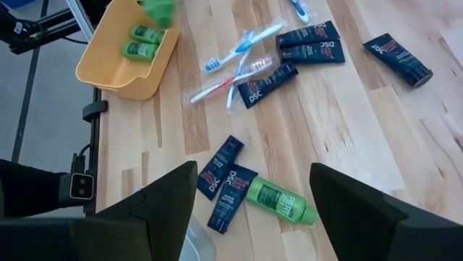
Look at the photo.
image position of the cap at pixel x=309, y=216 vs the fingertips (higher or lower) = lower
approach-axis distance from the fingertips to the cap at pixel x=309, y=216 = 15.4 cm
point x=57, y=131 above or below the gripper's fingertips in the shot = above
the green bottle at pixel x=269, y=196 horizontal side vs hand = right
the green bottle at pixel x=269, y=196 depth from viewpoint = 32.6 cm
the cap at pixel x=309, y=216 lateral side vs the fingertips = right
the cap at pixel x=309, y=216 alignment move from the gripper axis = right by 9.1 cm, then down by 15.7 cm
